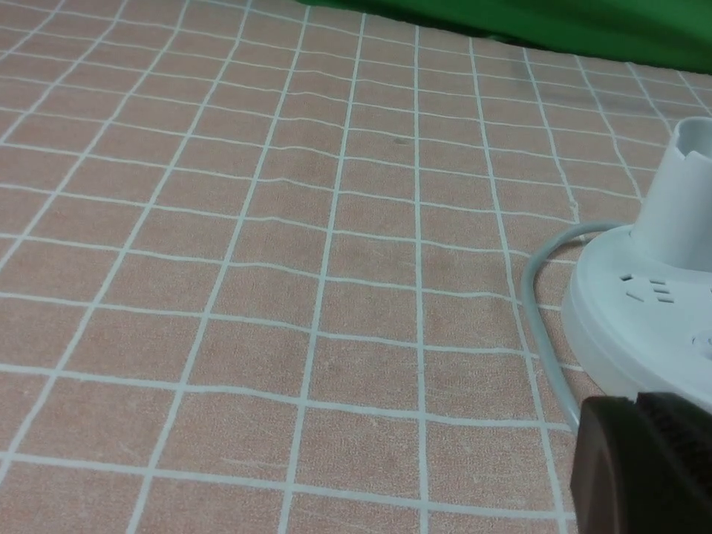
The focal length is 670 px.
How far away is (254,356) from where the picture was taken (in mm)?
291

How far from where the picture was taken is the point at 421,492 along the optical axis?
9.71 inches

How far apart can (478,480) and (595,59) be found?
480 mm

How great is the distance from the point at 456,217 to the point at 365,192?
56 mm

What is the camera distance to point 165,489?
0.239 metres

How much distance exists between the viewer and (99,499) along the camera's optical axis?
0.234 meters

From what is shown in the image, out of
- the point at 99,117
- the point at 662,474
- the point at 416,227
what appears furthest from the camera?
the point at 99,117

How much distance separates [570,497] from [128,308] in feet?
0.668

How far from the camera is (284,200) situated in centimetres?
38.6

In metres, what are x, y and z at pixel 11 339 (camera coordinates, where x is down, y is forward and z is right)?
(0.031, 0.286, -0.144)

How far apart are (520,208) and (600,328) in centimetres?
13.1

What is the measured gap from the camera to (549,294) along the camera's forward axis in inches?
13.53

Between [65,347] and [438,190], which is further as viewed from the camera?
[438,190]

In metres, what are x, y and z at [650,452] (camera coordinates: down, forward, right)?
(0.027, 0.095, 0.042)

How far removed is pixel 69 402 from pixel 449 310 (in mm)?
171

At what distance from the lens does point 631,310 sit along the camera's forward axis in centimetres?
29.1

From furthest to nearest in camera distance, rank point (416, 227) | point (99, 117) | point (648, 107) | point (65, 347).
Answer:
1. point (648, 107)
2. point (99, 117)
3. point (416, 227)
4. point (65, 347)

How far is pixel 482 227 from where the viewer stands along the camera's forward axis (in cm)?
38.5

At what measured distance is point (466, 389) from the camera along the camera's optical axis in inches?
11.30

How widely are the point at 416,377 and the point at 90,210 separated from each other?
0.647ft

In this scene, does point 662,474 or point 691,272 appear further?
point 691,272

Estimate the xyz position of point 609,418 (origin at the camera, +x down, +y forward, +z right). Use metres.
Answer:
(0.024, 0.104, 0.040)

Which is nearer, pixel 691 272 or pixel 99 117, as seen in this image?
pixel 691 272
